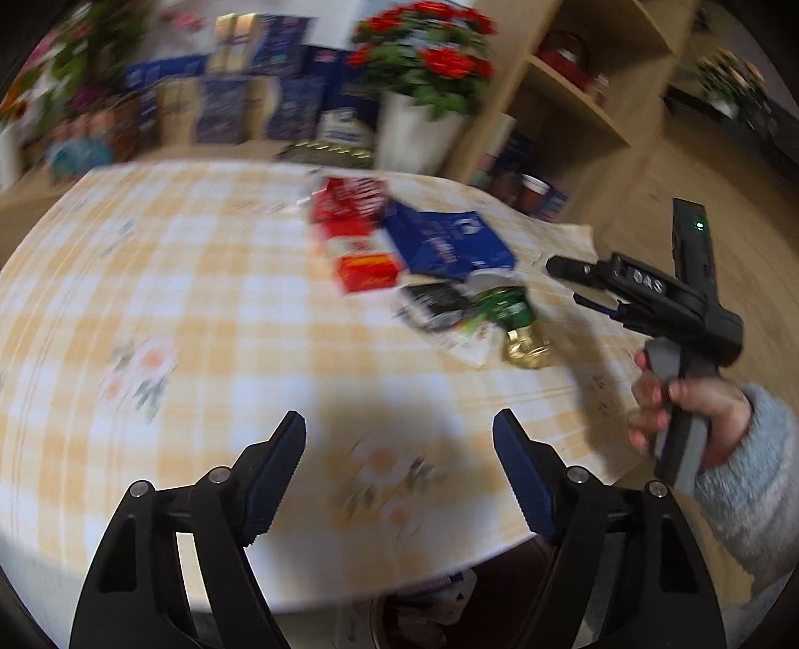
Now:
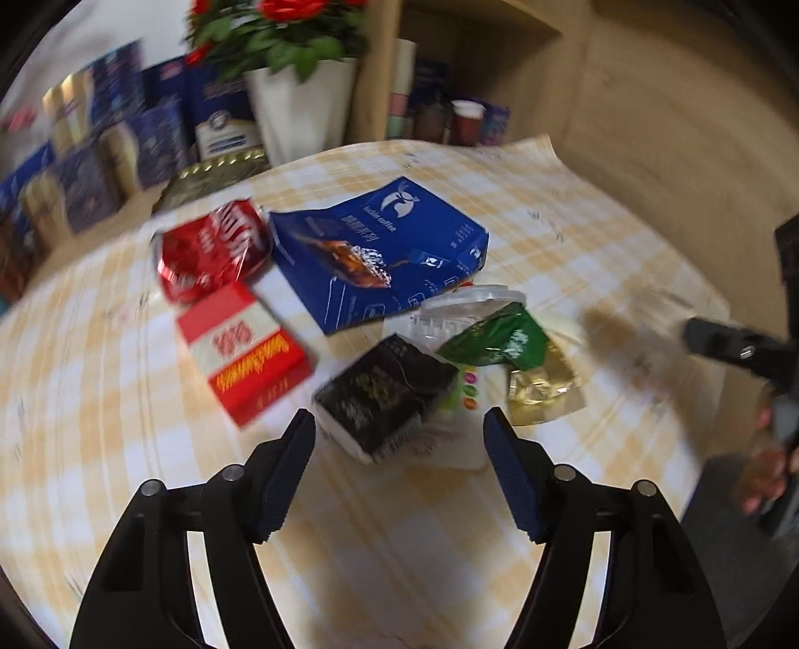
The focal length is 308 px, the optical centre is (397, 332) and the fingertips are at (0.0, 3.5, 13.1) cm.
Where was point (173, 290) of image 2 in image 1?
[320, 207]
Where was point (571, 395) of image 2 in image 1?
[541, 359]
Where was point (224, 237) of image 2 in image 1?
[357, 196]
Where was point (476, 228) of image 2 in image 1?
[512, 256]
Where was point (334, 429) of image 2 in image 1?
[412, 306]
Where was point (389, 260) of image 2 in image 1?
[456, 252]
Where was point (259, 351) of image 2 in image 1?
[372, 258]
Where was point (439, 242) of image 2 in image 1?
[486, 256]
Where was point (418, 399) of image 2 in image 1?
[460, 306]
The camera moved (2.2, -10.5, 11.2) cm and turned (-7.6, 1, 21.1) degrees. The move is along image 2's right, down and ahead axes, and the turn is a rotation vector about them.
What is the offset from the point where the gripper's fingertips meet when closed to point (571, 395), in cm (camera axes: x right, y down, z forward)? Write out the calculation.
In image 1: (541, 359)
Lens distortion: too large to triangulate
Depth ≈ 17.5 cm
Right of the camera ≈ 11.3 cm
Down from the camera ≈ 4.1 cm
Offset = (right, down, depth) − fingertips = (11.3, 4.1, 17.5) − (0.0, 3.5, 13.1) = (11.3, 0.6, 4.4) cm
Is that point where the fingertips would close? no
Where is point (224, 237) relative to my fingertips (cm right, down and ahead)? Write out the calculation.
In image 1: (357, 196)
Lens distortion: too large to triangulate
Depth ≈ 21.1 cm
Right of the camera ≈ -13.8 cm
Down from the camera ≈ -7.6 cm
Offset = (right, down, depth) − fingertips = (-13.8, -7.6, 21.1) − (0.0, 3.5, 13.1) = (-13.8, -11.1, 8.0) cm
Is that point where the fingertips would close? no
